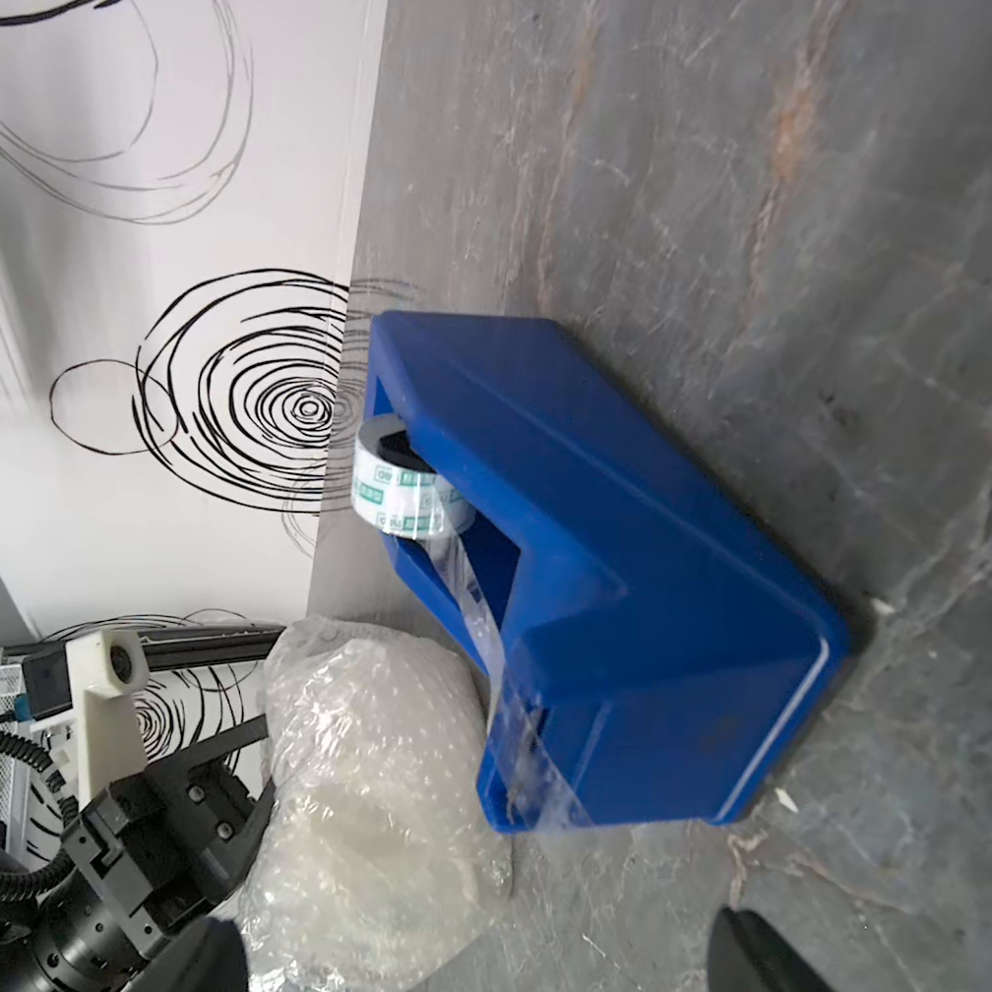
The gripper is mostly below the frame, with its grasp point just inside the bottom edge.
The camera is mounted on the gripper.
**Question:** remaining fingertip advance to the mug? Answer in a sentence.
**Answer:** The mug lies ahead of the gripper tips, along the gripper axis, by 0.129 m.

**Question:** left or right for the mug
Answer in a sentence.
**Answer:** With the gripper as reference, the mug sits to the left.

